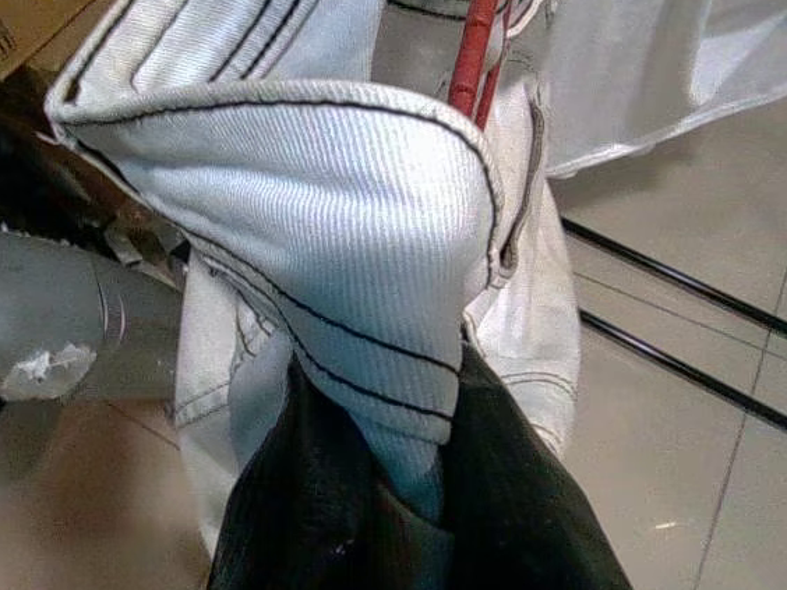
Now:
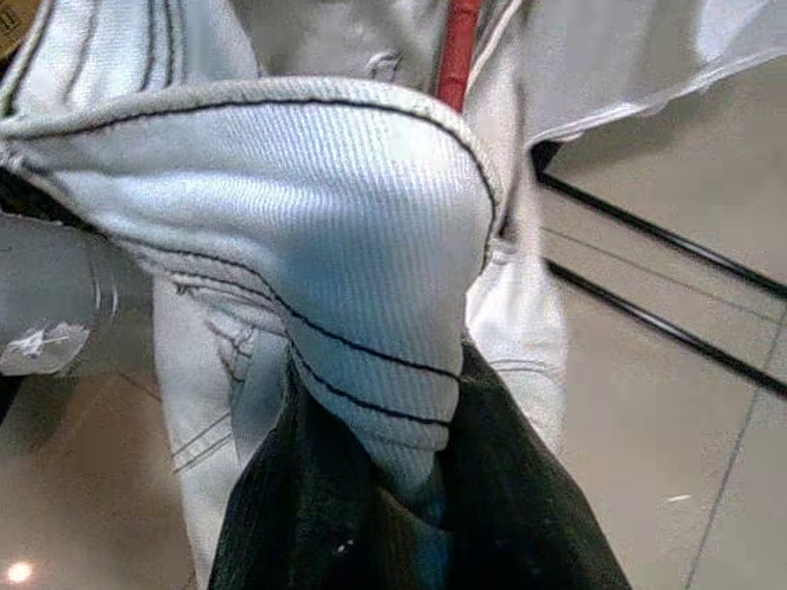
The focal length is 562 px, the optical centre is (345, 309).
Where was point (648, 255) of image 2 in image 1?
[634, 283]
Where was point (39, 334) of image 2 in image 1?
[46, 356]
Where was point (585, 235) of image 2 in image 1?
[573, 263]
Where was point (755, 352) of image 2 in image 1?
[741, 376]
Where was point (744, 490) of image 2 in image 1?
[738, 515]
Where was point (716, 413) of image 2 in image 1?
[707, 438]
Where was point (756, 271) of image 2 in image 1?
[739, 298]
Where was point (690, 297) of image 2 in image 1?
[676, 324]
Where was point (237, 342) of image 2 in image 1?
moved
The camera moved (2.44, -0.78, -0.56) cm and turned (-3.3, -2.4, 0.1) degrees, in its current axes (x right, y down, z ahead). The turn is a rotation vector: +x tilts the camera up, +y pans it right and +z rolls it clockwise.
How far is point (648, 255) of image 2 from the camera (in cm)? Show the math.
Match in image 1: (634, 283)
Lens distortion: small
Corrected for the turn = (634, 283) rotated by (3.3, 2.4, -0.1) degrees = (666, 249)
Disparity in x = 666 - 648 = 18 px
Pixels from centre = 666 - 345 = 321 px
Depth = (focal length * move right - pixels from centre * move ahead) / disparity = (562 * 2.44 - 321 * (-0.56)) / 18 = (1371.28 - (-179.76)) / 18 = 1551.04 / 18 = 86.2 cm
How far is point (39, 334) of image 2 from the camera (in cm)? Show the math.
Match in image 1: (46, 356)
Lens distortion: small
Corrected for the turn = (46, 356) rotated by (3.3, 2.4, -0.1) degrees = (76, 323)
Disparity in x = 76 - 39 = 37 px
Pixels from centre = 76 - 345 = -269 px
Depth = (focal length * move right - pixels from centre * move ahead) / disparity = (562 * 2.44 - (-269) * (-0.56)) / 37 = (1371.28 - 150.64) / 37 = 1220.64 / 37 = 33.0 cm
